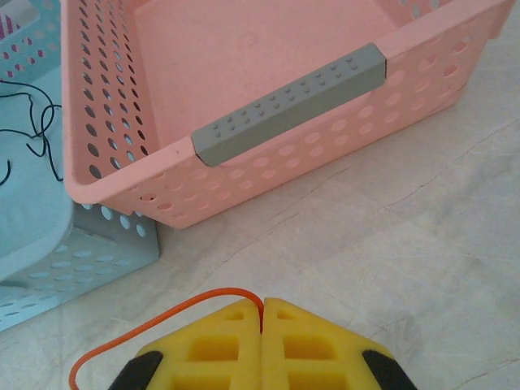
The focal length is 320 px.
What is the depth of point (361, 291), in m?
0.165
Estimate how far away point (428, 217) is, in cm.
16.7
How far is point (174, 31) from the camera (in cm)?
29.9
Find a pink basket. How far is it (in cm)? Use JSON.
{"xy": [284, 179], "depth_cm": 19.4}
